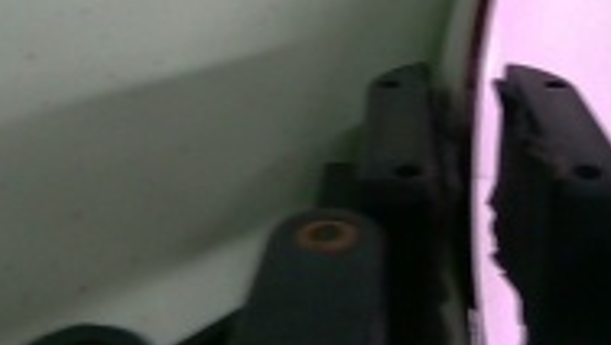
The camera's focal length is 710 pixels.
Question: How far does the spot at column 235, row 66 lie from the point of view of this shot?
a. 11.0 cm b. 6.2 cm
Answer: a

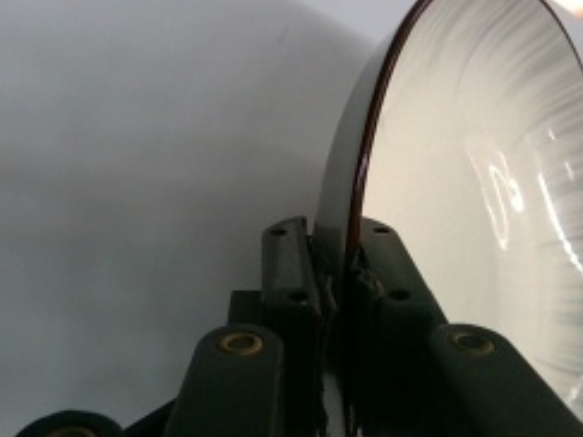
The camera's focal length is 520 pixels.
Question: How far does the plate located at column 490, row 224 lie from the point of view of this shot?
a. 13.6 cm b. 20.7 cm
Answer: b

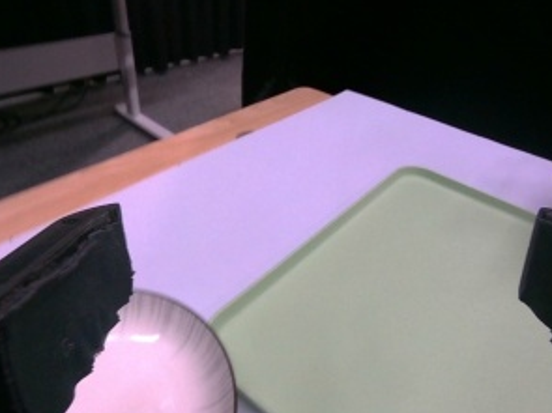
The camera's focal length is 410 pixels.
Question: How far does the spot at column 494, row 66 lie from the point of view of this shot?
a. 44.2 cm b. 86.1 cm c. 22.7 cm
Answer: b

